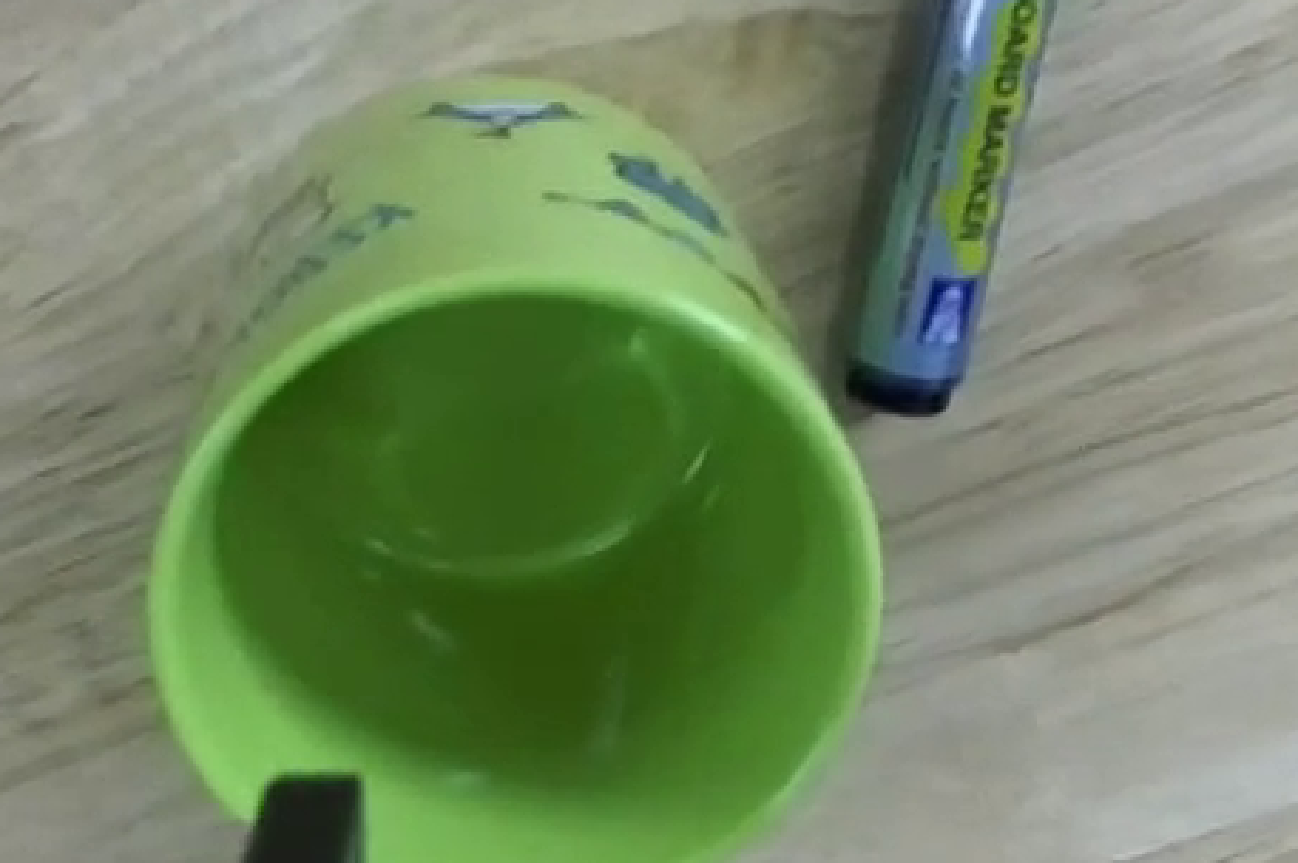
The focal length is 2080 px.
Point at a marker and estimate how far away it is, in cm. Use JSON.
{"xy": [972, 140], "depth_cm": 29.6}
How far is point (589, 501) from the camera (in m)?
0.328
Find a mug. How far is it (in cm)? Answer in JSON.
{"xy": [518, 532], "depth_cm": 32.9}
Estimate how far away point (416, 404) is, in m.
0.319
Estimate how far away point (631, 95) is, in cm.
30.9
